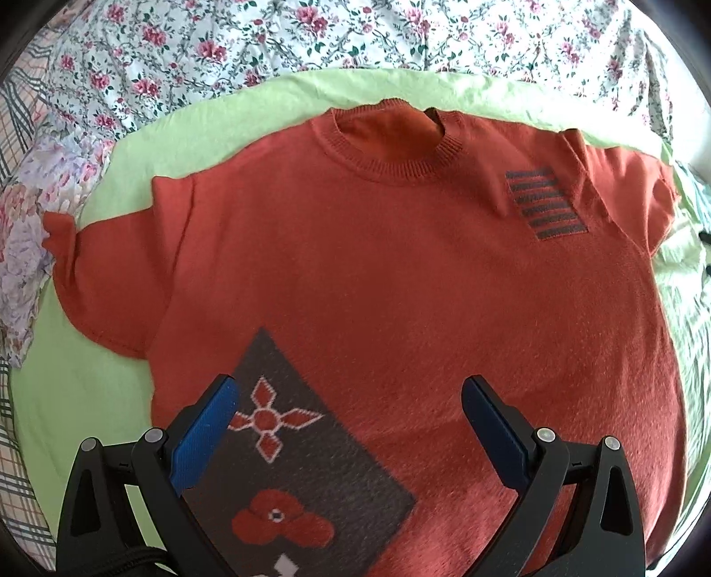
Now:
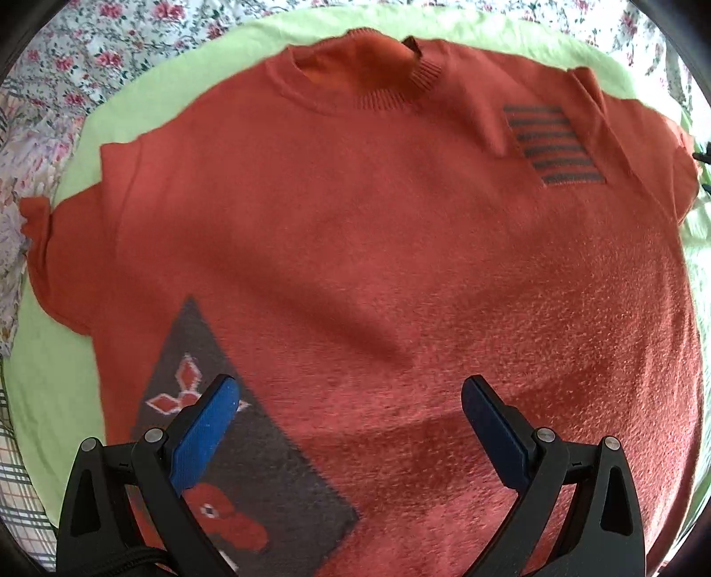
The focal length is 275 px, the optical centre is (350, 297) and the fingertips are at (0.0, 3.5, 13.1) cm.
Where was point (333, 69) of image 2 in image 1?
[371, 136]
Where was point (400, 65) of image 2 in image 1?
[427, 137]
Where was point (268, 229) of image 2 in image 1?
[323, 272]
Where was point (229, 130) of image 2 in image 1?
[283, 183]
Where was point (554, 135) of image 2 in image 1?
[546, 196]
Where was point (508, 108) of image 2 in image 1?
[509, 174]
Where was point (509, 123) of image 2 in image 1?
[511, 187]
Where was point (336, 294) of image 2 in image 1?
[386, 325]
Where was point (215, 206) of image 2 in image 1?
[274, 250]
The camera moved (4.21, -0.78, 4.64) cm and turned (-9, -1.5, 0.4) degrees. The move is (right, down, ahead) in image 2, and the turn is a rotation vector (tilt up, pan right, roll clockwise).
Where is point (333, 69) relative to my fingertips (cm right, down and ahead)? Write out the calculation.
Match in image 1: (371, 136)
Lens distortion: too large to triangulate
Estimated depth ≈ 18.8 cm
Right of the camera ≈ -1.6 cm
Down from the camera ≈ -21.2 cm
From the fingertips = (right, down, depth) − fingertips = (-1.6, -21.2, 18.8) − (0.0, 3.5, 13.1) = (-1.6, -24.7, 5.7) cm
Between the fingers? no
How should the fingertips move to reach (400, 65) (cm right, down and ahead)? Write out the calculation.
Match in image 1: (427, 137)
Lens distortion: noticeable, but triangulation still works here
Without the rotation = (427, 137) rotated by (9, 1.5, -0.4) degrees = (443, 70)
Disparity in x = 443 − 400 = 43 px
Pixels from centre = 443 − 350 = 93 px
Depth = (focal length × move right − pixels from centre × move ahead) / disparity = (275 × 4.21 − 93 × 4.64) / 43 = (1157.75 − 431.52) / 43 = 726.23 / 43 = 16.9 cm
Right of the camera ≈ 4.3 cm
Down from the camera ≈ -19.9 cm
From the fingertips = (right, down, depth) − fingertips = (4.3, -19.9, 16.9) − (0.0, 3.5, 13.1) = (4.3, -23.4, 3.8) cm
Between the fingers? no
